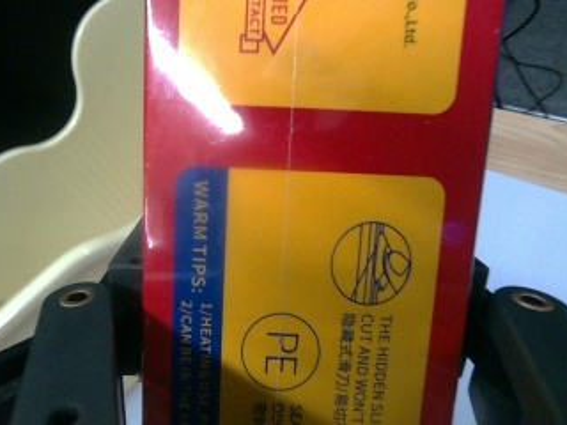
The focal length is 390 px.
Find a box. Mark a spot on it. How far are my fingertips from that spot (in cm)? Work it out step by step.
Where the fingertips would meet: pixel (270, 241), depth ≈ 11.2 cm
Box: pixel (318, 213), depth ≈ 6.7 cm
Ahead = object depth − fingertip depth = 6.7 − 11.2 = -4.5 cm
Right of the fingertips ≈ 0.5 cm
Down from the fingertips ≈ -0.8 cm
Total distance = √(ahead² + right² + down²) = √((-4.5)² + 0.5² + (-0.8)²) = 4.6 cm
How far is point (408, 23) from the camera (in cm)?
6.1
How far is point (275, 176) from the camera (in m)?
0.066
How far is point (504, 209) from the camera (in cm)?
30.1
